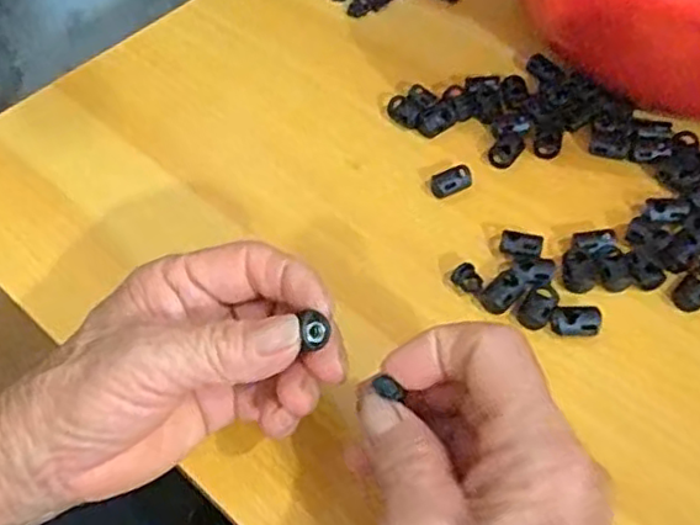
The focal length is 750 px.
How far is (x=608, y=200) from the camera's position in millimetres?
371

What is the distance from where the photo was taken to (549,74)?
1.375 ft

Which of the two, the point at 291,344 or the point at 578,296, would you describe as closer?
the point at 291,344

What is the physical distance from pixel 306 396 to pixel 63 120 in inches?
10.19

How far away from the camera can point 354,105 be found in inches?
16.73

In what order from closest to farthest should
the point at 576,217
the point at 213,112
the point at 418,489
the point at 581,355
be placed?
1. the point at 418,489
2. the point at 581,355
3. the point at 576,217
4. the point at 213,112

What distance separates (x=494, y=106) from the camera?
0.410 meters

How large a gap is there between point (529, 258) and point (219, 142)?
0.178 meters

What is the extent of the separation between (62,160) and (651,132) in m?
0.314

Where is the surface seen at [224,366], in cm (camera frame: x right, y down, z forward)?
(-4.3, 3.6, 26.0)

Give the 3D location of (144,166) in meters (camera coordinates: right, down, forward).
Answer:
(-0.110, -0.051, 0.402)

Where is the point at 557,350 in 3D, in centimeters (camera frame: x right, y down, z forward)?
(9.0, 3.8, 32.2)

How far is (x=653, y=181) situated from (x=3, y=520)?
32.5cm

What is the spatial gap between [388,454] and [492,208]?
0.572 ft

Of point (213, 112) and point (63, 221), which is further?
point (213, 112)

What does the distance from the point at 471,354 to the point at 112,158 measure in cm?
25.7

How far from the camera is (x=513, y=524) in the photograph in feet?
0.651

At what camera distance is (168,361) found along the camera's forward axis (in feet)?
0.841

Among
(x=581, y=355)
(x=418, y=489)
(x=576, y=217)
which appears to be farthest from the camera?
(x=576, y=217)

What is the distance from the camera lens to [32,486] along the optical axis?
0.267m

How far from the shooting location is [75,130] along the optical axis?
1.393 feet

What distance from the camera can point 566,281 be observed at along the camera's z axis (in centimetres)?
33.9

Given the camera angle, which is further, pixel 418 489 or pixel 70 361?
pixel 70 361
